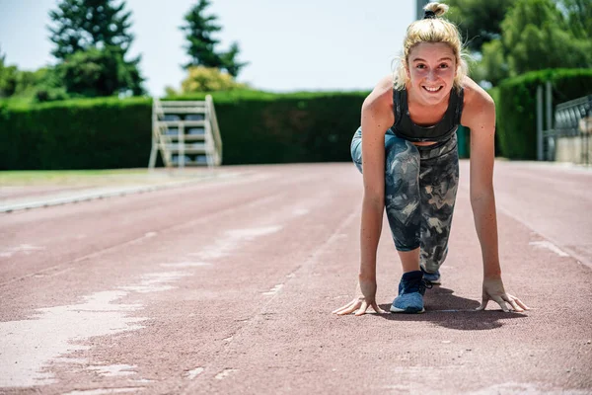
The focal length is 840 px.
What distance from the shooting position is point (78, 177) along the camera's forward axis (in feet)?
88.5

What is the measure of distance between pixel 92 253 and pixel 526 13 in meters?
48.2

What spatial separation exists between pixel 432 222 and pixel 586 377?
2.13 meters

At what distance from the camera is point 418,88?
14.5 ft

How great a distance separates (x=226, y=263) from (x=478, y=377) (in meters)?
4.11

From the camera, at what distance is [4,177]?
28422 mm

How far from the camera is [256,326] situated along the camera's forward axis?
14.1ft

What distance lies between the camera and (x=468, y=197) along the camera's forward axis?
1392 cm

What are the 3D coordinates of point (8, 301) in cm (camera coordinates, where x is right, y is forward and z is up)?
(-184, 536, -67)

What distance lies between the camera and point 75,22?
68.6m

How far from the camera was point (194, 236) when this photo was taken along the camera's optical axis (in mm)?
9297

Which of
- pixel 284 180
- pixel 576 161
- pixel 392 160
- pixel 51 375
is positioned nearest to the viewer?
pixel 51 375

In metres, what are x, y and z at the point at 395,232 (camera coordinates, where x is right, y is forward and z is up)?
(0.57, 4.81, -0.20)

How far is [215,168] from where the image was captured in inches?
1346

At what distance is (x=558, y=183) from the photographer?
17828 mm

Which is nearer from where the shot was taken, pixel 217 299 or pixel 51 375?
pixel 51 375

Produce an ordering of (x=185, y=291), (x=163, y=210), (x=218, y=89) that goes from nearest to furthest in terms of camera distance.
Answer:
(x=185, y=291) → (x=163, y=210) → (x=218, y=89)

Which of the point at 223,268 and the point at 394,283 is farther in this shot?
the point at 223,268

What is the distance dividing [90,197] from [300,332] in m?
12.4

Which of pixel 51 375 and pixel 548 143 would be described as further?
pixel 548 143

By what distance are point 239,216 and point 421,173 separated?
22.7 ft

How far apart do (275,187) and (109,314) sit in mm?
14837

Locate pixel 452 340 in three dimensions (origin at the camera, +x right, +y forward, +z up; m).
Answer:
(0.71, 3.82, -0.65)
